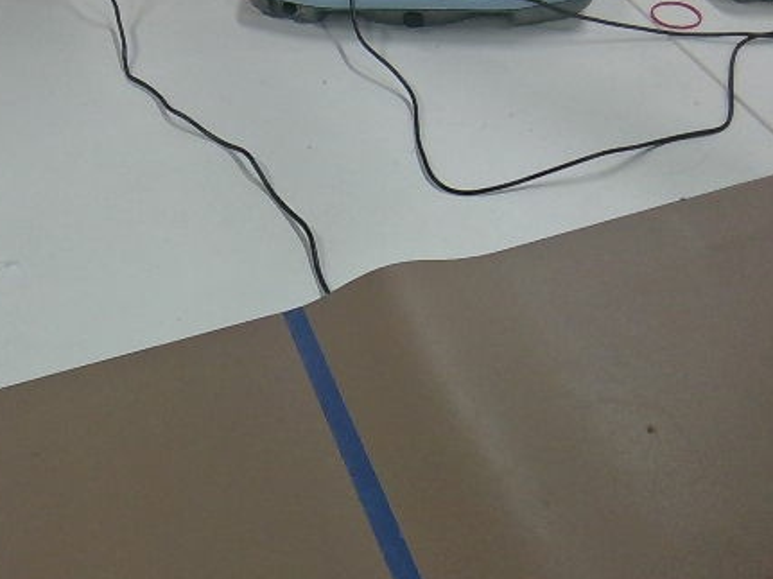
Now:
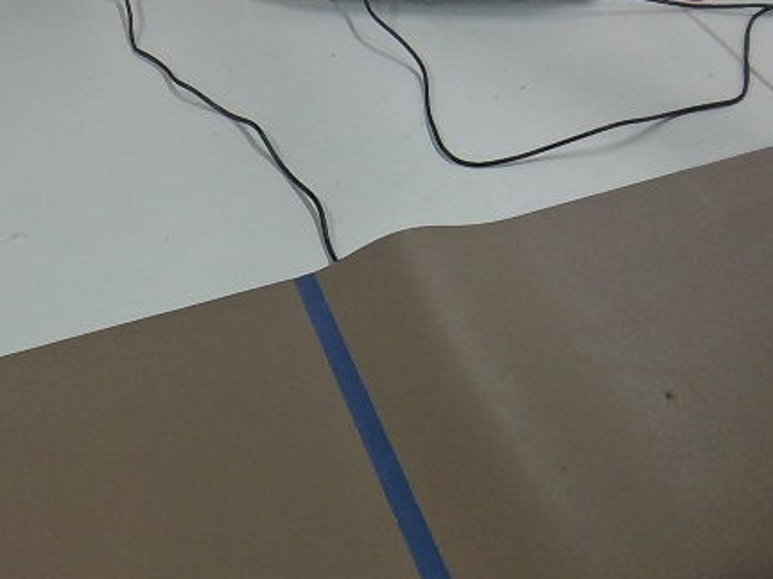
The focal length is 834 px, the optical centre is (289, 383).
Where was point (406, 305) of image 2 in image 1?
[393, 339]
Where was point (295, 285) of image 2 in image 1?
[284, 319]
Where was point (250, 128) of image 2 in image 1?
[242, 155]
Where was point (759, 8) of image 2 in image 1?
[744, 36]
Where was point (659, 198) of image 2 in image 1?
[641, 231]
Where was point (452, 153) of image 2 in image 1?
[442, 181]
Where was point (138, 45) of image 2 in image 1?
[132, 72]
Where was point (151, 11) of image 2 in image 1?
[145, 39]
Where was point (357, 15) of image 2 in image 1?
[348, 42]
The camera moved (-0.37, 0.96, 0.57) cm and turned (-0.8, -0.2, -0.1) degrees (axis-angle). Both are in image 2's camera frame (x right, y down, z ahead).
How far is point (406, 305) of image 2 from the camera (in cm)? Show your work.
Match in image 1: (393, 339)
Lens distortion: small
Corrected for the turn = (393, 339) rotated by (0.8, 0.2, 0.1) degrees = (396, 327)
Shift in y = 327 - 305 = 22 px
Pixels from centre = 327 - 383 = -56 px
Depth = (focal length * move down - pixels from centre * move ahead) / shift = (834 * 0.96 - (-56) * 0.57) / 22 = (800.64 - (-31.92)) / 22 = 832.56 / 22 = 37.8 cm
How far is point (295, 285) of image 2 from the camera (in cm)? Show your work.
Match in image 1: (284, 319)
Lens distortion: small
Corrected for the turn = (284, 319) rotated by (0.8, 0.2, 0.1) degrees = (287, 307)
Shift in y = 307 - 285 = 22 px
Pixels from centre = 307 - 383 = -76 px
Depth = (focal length * move down - pixels from centre * move ahead) / shift = (834 * 0.96 - (-76) * 0.57) / 22 = (800.64 - (-43.32)) / 22 = 843.96 / 22 = 38.4 cm
